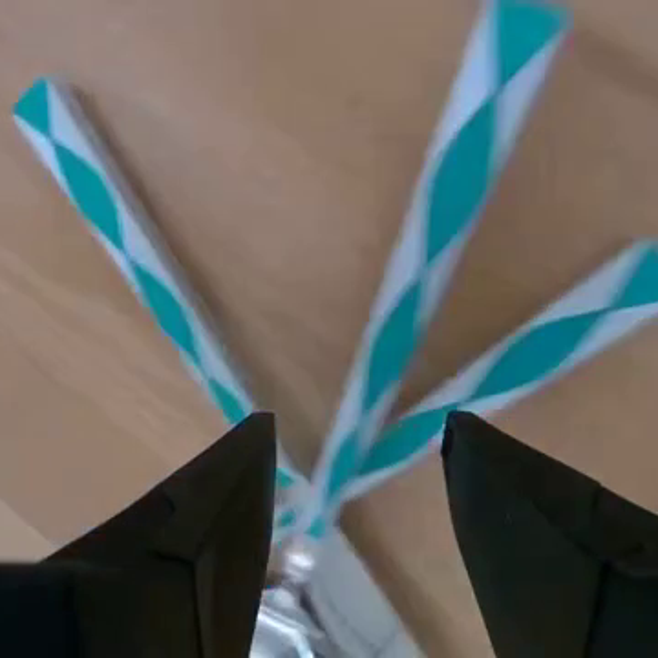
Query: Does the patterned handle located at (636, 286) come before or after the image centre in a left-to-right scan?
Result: After
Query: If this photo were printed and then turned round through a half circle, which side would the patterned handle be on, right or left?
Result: Left
